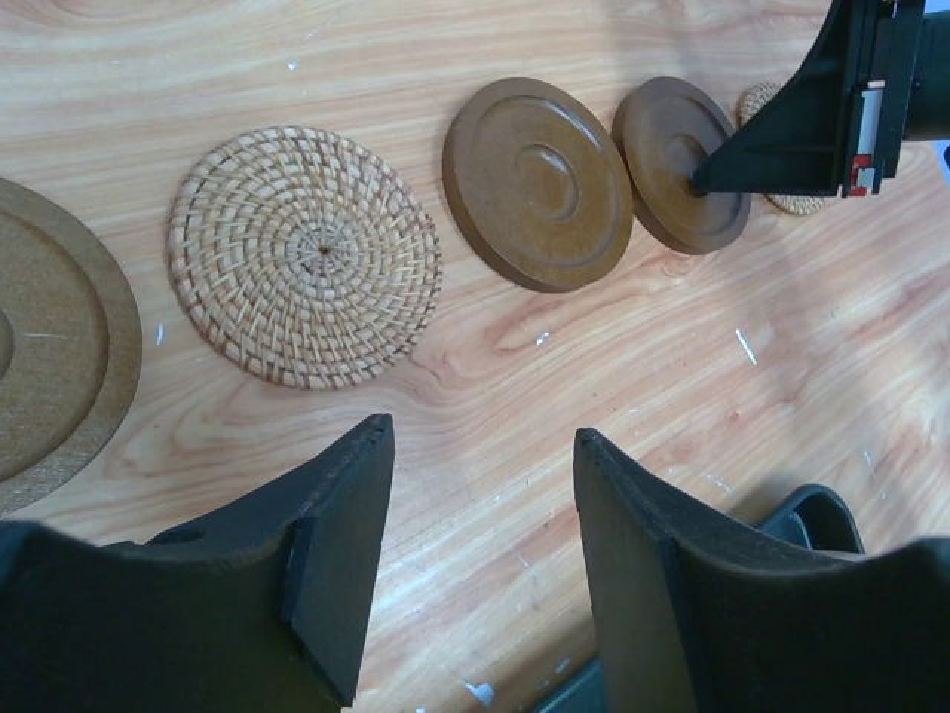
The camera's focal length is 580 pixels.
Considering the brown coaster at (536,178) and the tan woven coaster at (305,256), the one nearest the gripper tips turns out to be the tan woven coaster.
